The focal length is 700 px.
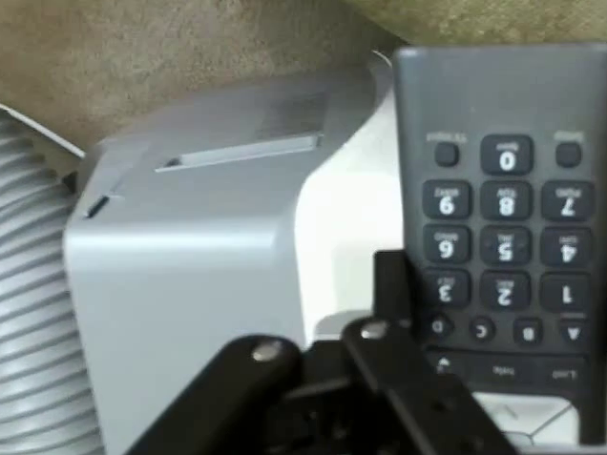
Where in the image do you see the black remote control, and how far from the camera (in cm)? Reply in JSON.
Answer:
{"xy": [505, 237], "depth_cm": 14.8}

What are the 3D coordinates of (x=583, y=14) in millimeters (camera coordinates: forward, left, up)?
(384, -161, 122)

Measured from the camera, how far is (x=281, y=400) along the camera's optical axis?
113 millimetres

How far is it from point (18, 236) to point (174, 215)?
0.242m

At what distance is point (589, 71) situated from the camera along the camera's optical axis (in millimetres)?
136

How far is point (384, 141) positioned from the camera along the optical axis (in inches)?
14.01

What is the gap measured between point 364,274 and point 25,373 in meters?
0.349

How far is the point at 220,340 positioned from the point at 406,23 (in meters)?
0.225

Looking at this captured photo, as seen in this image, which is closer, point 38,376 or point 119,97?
point 38,376

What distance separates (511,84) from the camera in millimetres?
141

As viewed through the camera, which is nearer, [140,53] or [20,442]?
[20,442]

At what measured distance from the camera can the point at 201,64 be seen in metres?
1.050

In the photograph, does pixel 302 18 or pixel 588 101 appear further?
pixel 302 18

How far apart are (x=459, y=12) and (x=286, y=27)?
63.9cm

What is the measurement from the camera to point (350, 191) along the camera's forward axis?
29.9 centimetres

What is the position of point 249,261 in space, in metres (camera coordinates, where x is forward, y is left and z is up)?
(0.340, 0.025, -0.016)

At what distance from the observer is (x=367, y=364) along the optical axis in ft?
0.378

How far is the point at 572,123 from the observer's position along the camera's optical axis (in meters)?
0.139
